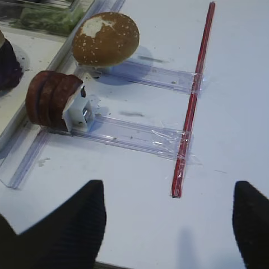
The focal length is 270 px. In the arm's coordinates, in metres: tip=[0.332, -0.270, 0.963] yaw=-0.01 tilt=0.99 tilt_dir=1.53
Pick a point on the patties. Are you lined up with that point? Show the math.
Patties: at (51, 101)
Going straight down, the gripper lands at: (157, 265)
Error right in the image ≈ -0.117 m
Error up in the image ≈ 0.147 m
Image right, in the arm's axes = (cos(yaw), sin(yaw)) = (cos(-0.01), sin(-0.01)) = (1.000, -0.010)
Image up, in the arm's axes = (-sin(yaw), cos(yaw)) = (0.010, 1.000)
Move = error right * image right + error up * image up = -0.117 * (1.000, -0.010) + 0.147 * (0.010, 1.000) = (-0.116, 0.148) m
Goal = tip + move = (0.332, -0.270) + (-0.116, 0.148) = (0.216, -0.122) m
Distance to move = sqrt((-0.116)^2 + 0.148^2) = 0.188 m
Lined up (within 0.02 m)? 0.188 >= 0.02, so no
